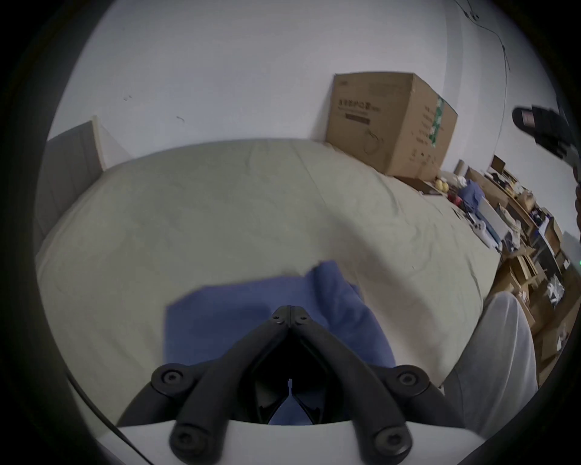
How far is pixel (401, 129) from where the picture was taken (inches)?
~21 inches.
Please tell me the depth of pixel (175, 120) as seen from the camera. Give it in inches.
~27 inches.
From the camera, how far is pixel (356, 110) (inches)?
~29 inches.
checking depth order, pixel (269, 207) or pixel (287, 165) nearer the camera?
Pixel (269, 207).
